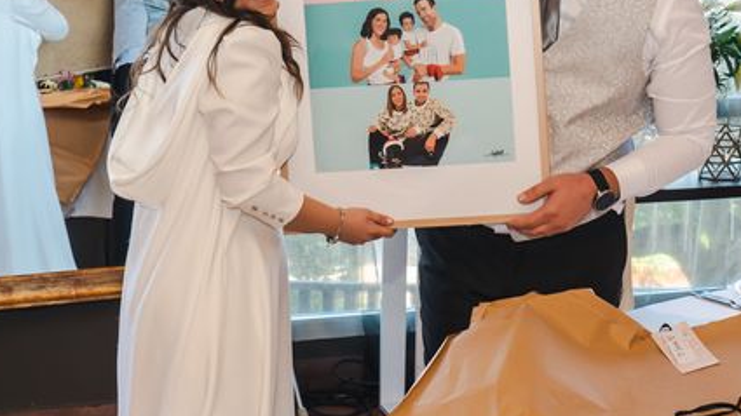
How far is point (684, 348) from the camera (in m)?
1.869
